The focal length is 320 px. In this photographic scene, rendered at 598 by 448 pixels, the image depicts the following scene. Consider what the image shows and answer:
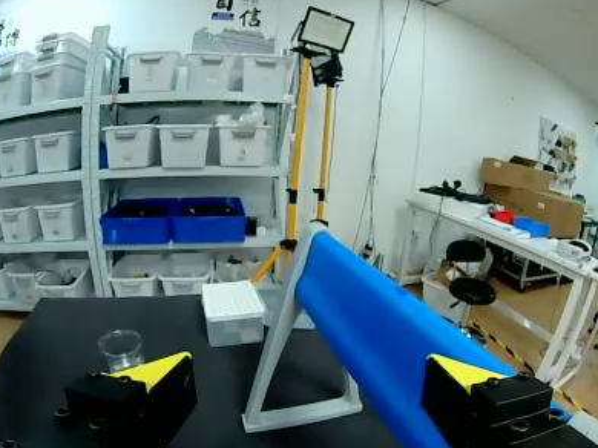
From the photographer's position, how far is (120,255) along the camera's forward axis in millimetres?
1942

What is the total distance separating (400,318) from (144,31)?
2.489 m

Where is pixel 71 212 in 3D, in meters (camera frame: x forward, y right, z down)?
(1.561, -1.338, -0.090)

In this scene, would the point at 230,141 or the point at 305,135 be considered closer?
the point at 230,141

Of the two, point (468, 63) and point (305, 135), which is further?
point (468, 63)

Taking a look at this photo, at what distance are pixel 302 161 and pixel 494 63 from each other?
2433 millimetres

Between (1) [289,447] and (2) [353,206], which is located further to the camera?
(2) [353,206]

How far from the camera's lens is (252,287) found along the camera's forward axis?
626mm

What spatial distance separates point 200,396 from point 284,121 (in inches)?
74.97

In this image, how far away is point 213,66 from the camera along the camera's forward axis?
5.251 ft

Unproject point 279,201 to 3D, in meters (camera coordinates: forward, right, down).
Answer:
(2.312, -0.137, -0.160)

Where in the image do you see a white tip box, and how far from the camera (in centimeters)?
[232, 312], 53.6 centimeters

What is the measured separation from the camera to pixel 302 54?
5.074 ft

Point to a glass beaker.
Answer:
(123, 349)

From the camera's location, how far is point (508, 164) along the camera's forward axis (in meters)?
2.589

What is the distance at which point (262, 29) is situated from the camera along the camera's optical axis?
2074 mm

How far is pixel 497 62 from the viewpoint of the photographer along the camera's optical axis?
2.698 meters

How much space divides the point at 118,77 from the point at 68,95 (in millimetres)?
396

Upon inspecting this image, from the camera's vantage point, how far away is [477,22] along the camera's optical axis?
244.8 centimetres
